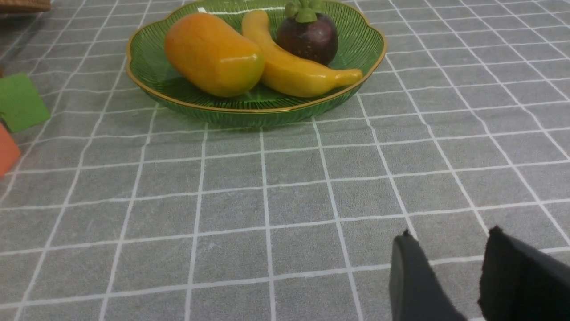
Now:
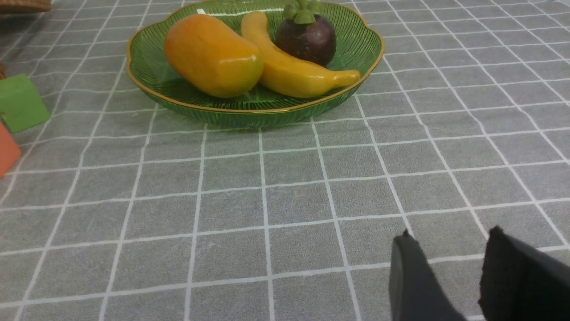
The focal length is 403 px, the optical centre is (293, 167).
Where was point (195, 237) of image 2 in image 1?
[196, 238]
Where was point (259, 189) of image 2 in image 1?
[260, 189]
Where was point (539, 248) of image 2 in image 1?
[542, 250]
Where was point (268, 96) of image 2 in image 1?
[269, 95]
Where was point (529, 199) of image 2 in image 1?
[533, 199]
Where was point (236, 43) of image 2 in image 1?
[237, 41]
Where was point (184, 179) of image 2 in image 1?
[185, 179]
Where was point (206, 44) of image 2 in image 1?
[207, 43]
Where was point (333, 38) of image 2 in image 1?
[335, 36]
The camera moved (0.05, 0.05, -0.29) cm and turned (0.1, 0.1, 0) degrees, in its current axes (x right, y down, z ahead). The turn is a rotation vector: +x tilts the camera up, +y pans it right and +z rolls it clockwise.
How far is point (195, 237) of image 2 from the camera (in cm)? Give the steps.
Match in image 1: (196, 238)
Lens distortion: small
Corrected for the turn = (196, 238) rotated by (-0.1, -0.1, 0) degrees = (195, 239)
Disparity in y = 239 − 237 = 2 px, too small to triangulate
Estimated depth ≈ 27.6 cm
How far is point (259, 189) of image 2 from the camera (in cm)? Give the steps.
Match in image 1: (260, 189)
Lens distortion: small
Corrected for the turn = (260, 189) rotated by (-0.1, -0.1, 0) degrees = (259, 190)
Disparity in y = 190 − 189 = 1 px, too small to triangulate
Estimated depth ≈ 30.9 cm
